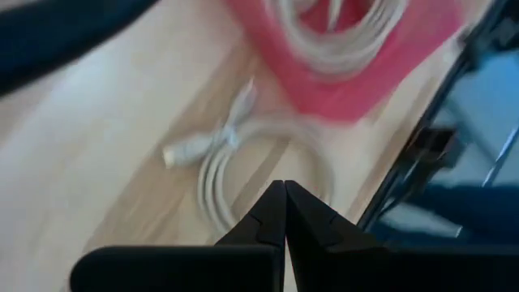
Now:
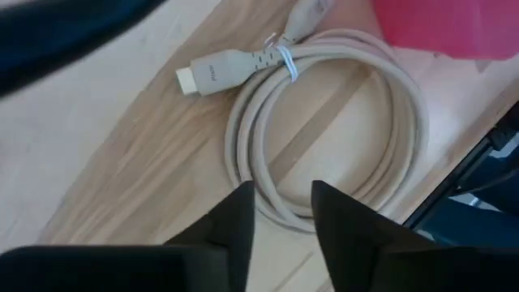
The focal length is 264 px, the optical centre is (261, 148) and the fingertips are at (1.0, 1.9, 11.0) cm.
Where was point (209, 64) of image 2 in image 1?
[182, 145]
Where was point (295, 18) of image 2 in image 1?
[236, 106]
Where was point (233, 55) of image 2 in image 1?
[196, 137]
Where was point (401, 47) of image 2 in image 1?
[310, 118]
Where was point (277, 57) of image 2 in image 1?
[224, 134]
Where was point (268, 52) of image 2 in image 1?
[219, 131]
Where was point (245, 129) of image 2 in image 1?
[209, 180]
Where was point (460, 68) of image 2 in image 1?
[356, 126]
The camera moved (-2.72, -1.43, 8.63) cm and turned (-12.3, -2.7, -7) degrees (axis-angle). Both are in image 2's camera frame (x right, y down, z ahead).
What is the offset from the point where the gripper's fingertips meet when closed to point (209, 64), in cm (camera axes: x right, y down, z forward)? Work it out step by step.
Same point in image 1: (182, 145)
Lens distortion: small
With the camera's turn undone = (182, 145) rotated by (12.3, 2.7, 7) degrees = (198, 79)
Parallax in y = 79 - 64 = 15 px
Pixels from centre = 79 - 148 = -69 px
Depth = (focal length * move down - pixels from centre * move ahead) / parallax = (264 * (-1.43) - (-69) * 8.63) / 15 = (-377.52 - (-595.47)) / 15 = 217.95 / 15 = 14.5 cm
Right of the camera = (x - centre x) * depth / focal length = (209 - 261) * 14.5 / 264 = -2.9 cm
Down from the camera = (y - centre y) * depth / focal length = (64 - 148) * 14.5 / 264 = -4.6 cm
From the fingertips = (right, down, depth) - fingertips = (-2.9, -4.6, 14.5) - (1.0, 1.9, 11.0) = (-3.9, -6.5, 3.5) cm
Between the fingers? no
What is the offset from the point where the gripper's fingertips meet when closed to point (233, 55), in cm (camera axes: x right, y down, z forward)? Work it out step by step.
Same point in image 1: (196, 137)
Lens distortion: small
With the camera's turn undone = (196, 137) rotated by (12.3, 2.7, 7) degrees = (212, 72)
Parallax in x = 212 - 233 = -21 px
Pixels from centre = 212 - 261 = -49 px
Depth = (focal length * move right - pixels from centre * move ahead) / parallax = (264 * (-2.72) - (-49) * 8.63) / (-21) = (-718.08 - (-422.87)) / (-21) = -295.21 / (-21) = 14.1 cm
Right of the camera = (x - centre x) * depth / focal length = (233 - 261) * 14.1 / 264 = -1.5 cm
Down from the camera = (y - centre y) * depth / focal length = (55 - 148) * 14.1 / 264 = -5.0 cm
From the fingertips = (right, down, depth) - fingertips = (-1.5, -5.0, 14.1) - (1.0, 1.9, 11.0) = (-2.5, -6.9, 3.1) cm
Between the fingers? no
